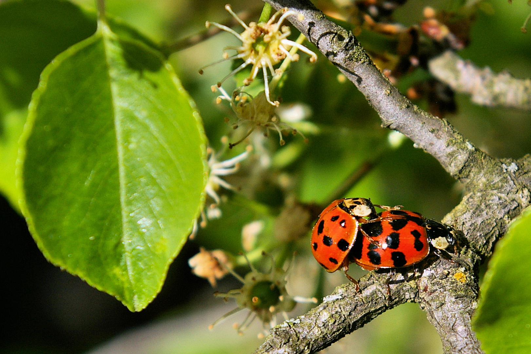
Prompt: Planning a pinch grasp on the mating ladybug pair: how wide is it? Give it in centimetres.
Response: 0.6 cm

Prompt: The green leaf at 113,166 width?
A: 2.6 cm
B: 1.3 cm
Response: B

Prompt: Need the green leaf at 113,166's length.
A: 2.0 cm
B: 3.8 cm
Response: A

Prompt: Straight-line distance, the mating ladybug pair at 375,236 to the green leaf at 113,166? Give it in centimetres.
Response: 2.0 cm

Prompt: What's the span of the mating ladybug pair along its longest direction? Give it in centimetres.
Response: 1.1 cm

